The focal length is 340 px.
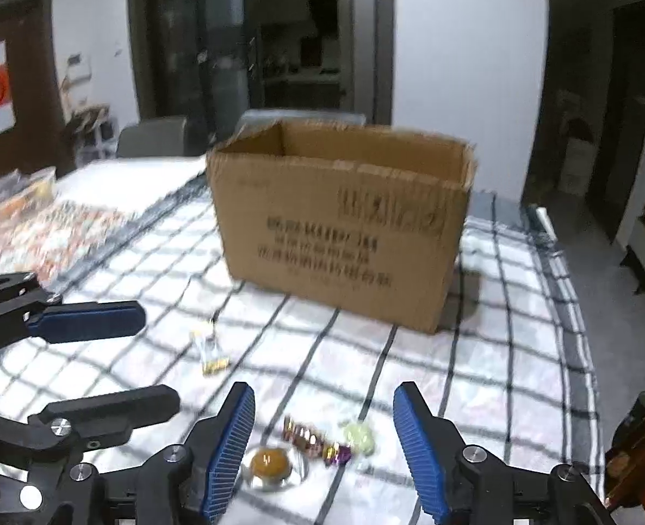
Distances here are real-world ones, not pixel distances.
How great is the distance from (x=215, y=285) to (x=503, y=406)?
0.325 metres

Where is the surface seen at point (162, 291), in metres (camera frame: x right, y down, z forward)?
(-0.191, 0.031, 0.369)

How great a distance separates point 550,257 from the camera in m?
0.416

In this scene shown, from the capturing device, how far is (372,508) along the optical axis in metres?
0.174

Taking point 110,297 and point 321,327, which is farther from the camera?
point 110,297

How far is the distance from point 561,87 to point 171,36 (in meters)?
3.350

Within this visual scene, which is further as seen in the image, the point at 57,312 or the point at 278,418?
the point at 278,418

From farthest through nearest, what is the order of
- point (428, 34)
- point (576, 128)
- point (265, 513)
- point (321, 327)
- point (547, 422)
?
point (576, 128), point (428, 34), point (321, 327), point (547, 422), point (265, 513)

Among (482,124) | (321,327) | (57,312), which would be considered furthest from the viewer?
(482,124)

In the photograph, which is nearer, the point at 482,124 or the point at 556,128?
the point at 482,124

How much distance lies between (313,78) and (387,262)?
136.48 inches

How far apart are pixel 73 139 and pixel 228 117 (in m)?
1.215

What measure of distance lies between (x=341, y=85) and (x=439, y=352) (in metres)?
1.607

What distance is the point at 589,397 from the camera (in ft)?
0.718

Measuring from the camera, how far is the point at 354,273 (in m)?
0.297

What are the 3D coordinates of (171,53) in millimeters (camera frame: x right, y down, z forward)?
(-901, -1298, 1600)

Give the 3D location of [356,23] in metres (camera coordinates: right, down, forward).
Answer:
(0.155, -1.136, 1.284)

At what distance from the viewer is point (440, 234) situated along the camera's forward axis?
9.40 inches

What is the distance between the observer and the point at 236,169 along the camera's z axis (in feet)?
0.934

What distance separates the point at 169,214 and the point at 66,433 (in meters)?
0.534

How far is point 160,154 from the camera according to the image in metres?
0.913

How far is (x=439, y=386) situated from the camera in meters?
0.254

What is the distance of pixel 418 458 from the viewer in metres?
0.082
